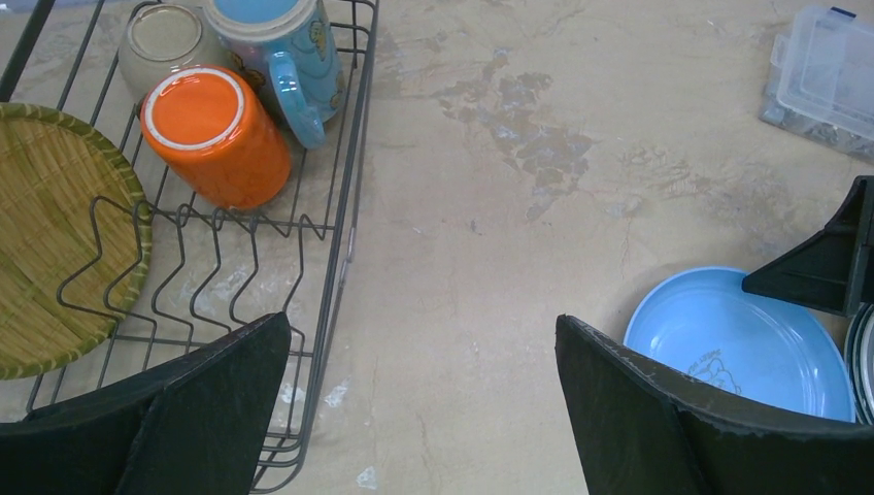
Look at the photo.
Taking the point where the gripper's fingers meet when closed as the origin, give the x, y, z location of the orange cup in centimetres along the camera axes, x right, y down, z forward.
-15.9, -10.9, 16.7
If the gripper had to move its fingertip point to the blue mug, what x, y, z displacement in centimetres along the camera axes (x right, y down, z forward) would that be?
-11.0, -17.6, 15.9
